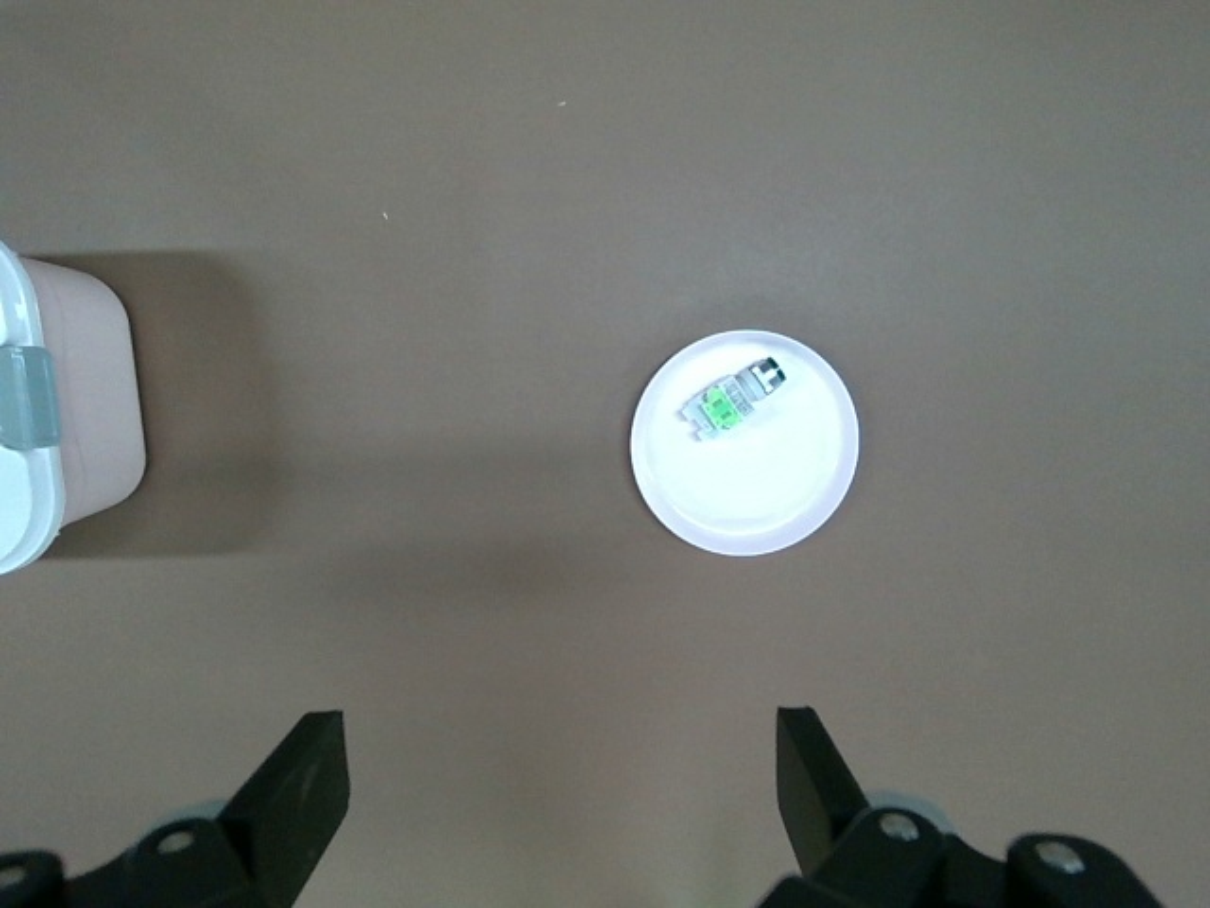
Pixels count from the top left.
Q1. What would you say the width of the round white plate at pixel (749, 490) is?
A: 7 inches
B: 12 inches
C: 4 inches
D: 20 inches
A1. A

